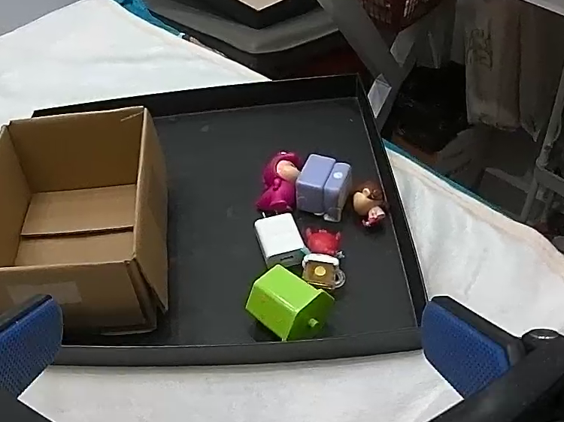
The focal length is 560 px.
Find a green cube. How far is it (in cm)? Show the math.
Pixel: (284, 304)
Edges: (253, 286), (323, 327)
Apparent size = sqrt((323 - 253)^2 + (327 - 286)^2) = 81 px
Actual size ≈ 6.6 cm
Depth = focal length * actual size / apparent size = 560 * 6.6 / 81 = 45.6 cm
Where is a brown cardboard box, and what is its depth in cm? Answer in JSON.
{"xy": [67, 215], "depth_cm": 55.9}
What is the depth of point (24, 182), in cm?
56.2
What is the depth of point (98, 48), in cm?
87.5
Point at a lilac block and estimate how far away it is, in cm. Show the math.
Pixel: (309, 188)
Edges: (306, 212), (320, 154)
Apparent size = sqrt((320 - 306)^2 + (212 - 154)^2) = 60 px
Actual size ≈ 5.8 cm
Depth = focal length * actual size / apparent size = 560 * 5.8 / 60 = 54.1 cm
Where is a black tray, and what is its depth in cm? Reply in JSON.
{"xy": [217, 134], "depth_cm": 65.4}
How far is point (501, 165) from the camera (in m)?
1.101
